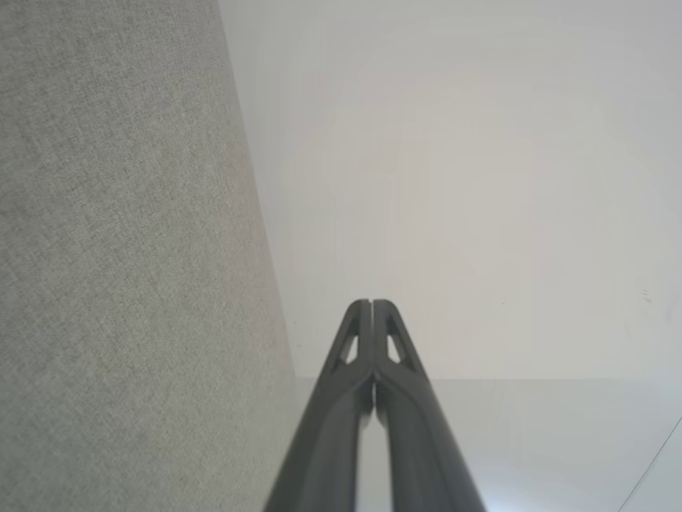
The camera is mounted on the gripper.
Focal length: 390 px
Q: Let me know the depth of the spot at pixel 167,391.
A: around 240 millimeters
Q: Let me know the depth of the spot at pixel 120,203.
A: around 204 millimeters
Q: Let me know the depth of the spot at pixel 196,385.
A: around 273 millimeters
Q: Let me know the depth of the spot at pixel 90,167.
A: around 184 millimeters
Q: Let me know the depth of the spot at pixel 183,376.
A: around 258 millimeters
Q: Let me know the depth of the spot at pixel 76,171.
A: around 177 millimeters
